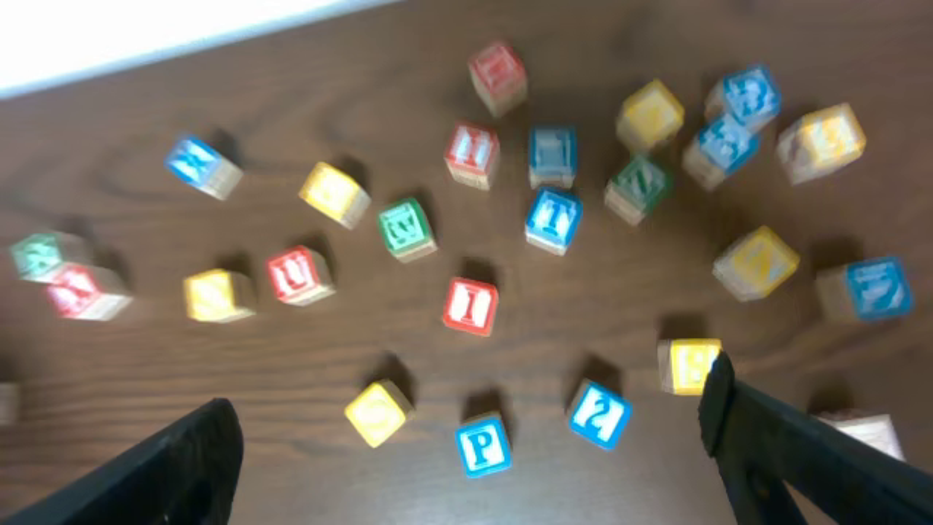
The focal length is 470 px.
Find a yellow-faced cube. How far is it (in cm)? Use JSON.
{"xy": [376, 410], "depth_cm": 30.6}
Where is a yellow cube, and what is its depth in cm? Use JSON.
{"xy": [331, 191], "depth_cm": 33.4}
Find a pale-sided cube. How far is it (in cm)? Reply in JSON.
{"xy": [821, 143], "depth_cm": 30.2}
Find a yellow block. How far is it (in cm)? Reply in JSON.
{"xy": [694, 352], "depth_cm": 28.9}
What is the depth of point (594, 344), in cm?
32.7
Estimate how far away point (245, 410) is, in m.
0.348
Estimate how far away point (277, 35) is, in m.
0.400
